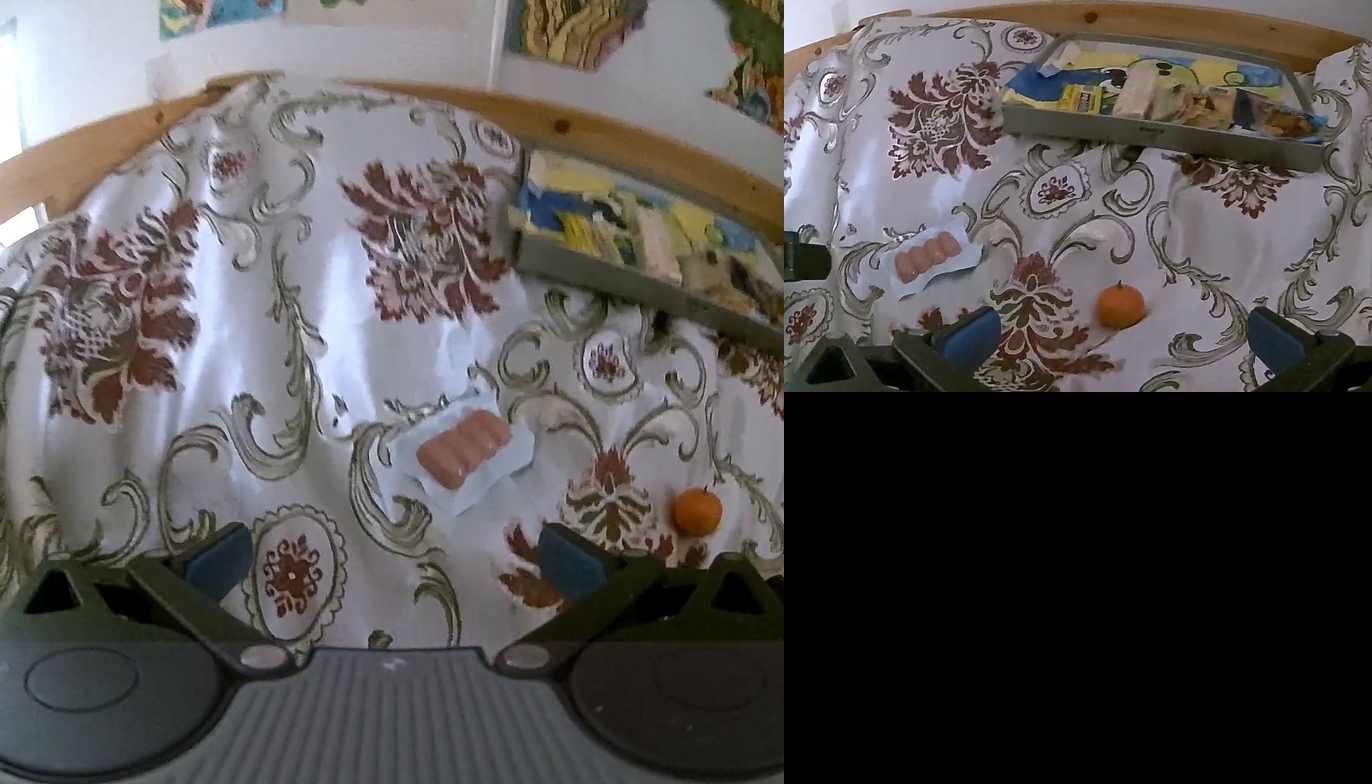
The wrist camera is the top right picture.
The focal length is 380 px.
The true width of the orange at (1121,306) is four centimetres.
Checking the sausages at (929,258) against the tray at (1161,134), the farther from the camera turns out to be the tray.
In camera coordinates, the orange at (1121,306) has a depth of twenty-eight centimetres.
